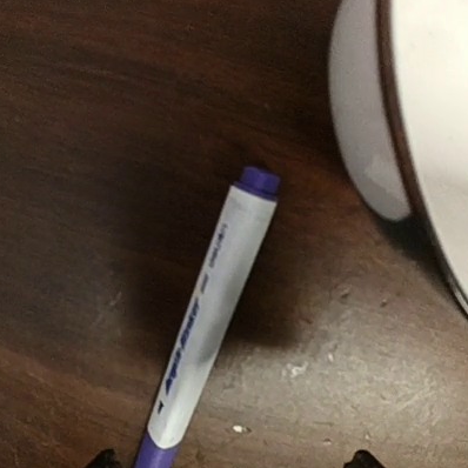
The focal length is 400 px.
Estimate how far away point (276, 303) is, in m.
0.12
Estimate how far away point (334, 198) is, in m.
0.12
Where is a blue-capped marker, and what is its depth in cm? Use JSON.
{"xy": [249, 206], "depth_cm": 10.6}
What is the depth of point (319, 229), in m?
0.12
